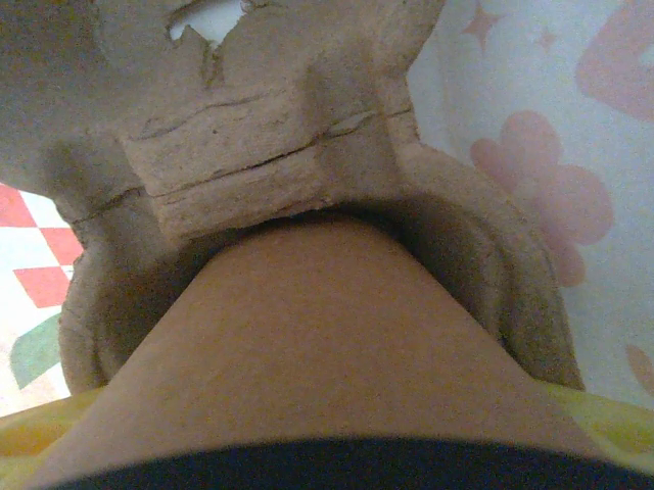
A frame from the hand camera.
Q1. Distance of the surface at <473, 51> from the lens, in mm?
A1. Roughly 107 mm.

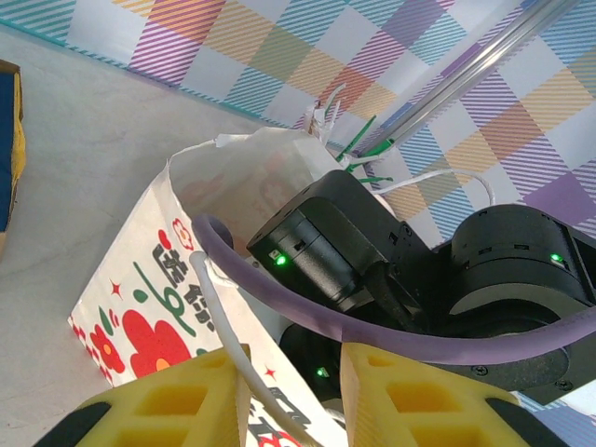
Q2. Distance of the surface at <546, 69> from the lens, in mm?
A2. Roughly 690 mm.

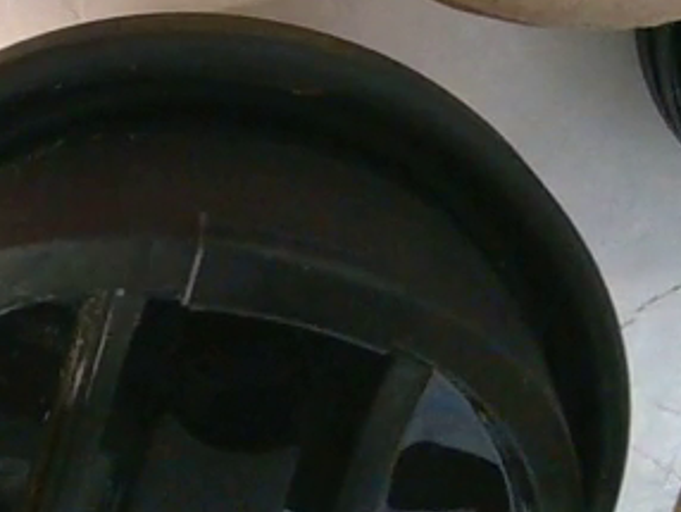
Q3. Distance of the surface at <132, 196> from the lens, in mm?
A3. Roughly 69 mm.

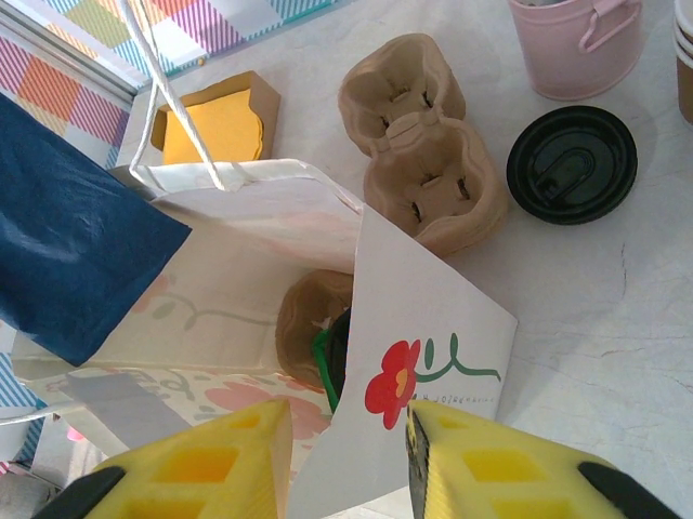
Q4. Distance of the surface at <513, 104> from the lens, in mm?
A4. Roughly 414 mm.

